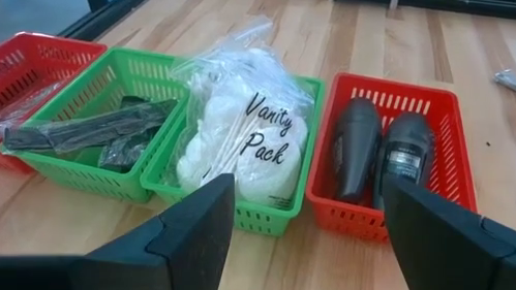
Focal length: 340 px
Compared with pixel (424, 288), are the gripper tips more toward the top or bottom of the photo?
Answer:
top
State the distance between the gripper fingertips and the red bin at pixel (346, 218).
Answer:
about 14 centimeters
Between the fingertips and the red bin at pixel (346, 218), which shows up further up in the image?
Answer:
the fingertips
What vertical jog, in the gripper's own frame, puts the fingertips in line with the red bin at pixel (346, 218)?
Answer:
9 centimeters down
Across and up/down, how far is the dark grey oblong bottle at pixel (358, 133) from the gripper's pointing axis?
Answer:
5 centimeters right, then 5 centimeters down
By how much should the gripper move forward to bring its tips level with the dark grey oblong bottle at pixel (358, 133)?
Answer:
about 17 centimeters
